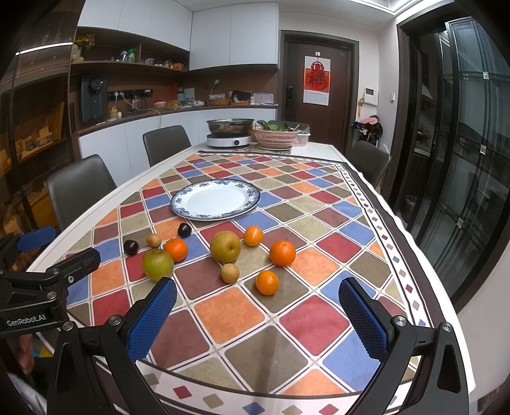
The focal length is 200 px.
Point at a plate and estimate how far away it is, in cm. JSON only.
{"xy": [216, 199], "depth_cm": 47.1}
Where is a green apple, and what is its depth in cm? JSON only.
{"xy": [156, 261], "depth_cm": 23.6}
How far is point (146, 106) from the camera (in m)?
1.417
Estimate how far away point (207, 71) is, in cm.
177.5
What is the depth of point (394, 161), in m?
1.592
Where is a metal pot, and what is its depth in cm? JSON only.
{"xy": [236, 125], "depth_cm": 89.0}
